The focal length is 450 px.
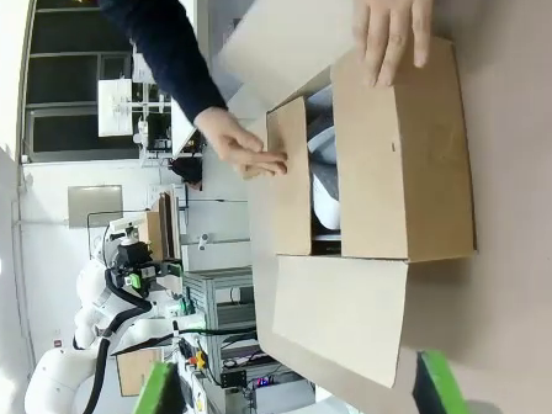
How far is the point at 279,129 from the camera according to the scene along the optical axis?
692 mm

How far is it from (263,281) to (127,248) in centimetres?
36.1

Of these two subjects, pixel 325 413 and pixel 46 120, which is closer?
pixel 325 413

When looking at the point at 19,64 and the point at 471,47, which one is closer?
the point at 471,47

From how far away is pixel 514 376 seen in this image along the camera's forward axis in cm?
40.0

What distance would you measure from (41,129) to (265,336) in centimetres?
494.7

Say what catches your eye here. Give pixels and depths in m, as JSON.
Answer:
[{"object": "box", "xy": [402, 158], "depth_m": 0.420}]

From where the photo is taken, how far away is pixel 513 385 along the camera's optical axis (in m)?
0.40

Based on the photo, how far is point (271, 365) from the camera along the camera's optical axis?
2380 mm

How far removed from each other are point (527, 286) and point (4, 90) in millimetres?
5631

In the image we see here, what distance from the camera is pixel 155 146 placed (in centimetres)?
469.1

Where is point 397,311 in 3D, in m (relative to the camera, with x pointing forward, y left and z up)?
(0.429, -0.122, -0.104)

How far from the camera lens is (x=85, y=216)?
5170 mm

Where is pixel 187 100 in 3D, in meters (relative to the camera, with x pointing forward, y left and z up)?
(0.657, 0.133, 0.163)

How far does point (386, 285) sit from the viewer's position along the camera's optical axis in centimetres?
45.1

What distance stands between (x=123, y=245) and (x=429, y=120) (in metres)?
0.70

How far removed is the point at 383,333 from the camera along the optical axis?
1.456ft
